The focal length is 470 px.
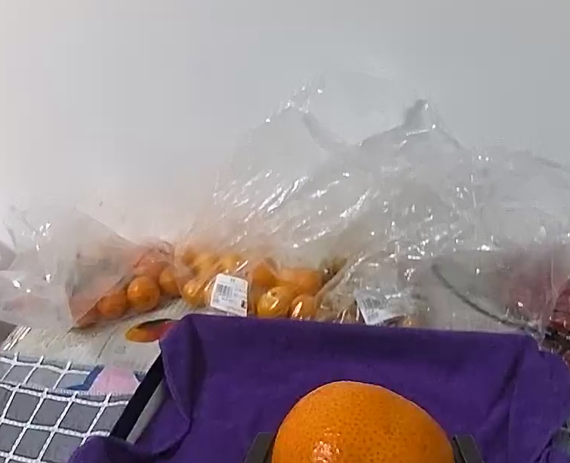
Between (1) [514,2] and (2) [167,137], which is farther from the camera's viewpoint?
(2) [167,137]

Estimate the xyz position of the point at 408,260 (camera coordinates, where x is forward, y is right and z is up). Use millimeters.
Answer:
(397, 107, -25)

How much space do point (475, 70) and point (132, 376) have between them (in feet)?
1.500

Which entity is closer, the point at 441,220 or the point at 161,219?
the point at 441,220

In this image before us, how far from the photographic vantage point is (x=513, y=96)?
0.429 meters

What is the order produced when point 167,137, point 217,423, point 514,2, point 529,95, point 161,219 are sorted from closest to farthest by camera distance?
point 217,423 → point 514,2 → point 529,95 → point 167,137 → point 161,219

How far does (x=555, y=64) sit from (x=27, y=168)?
2.246ft

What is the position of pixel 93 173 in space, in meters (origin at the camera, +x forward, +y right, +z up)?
(0.591, -0.259, 0.087)

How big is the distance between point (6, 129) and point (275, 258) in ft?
1.521

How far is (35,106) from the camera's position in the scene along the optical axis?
1.858 feet

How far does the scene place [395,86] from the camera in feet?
1.510

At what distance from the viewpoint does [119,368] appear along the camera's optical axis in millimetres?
439

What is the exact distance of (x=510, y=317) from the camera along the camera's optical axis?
0.379 m

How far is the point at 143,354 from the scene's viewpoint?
17.91 inches

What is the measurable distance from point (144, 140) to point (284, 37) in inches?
8.22

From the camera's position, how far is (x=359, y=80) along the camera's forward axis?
1.531 feet

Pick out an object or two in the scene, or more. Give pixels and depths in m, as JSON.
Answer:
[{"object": "purple-draped tray", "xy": [355, 365], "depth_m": 0.389}]

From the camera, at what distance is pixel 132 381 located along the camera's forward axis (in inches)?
16.50
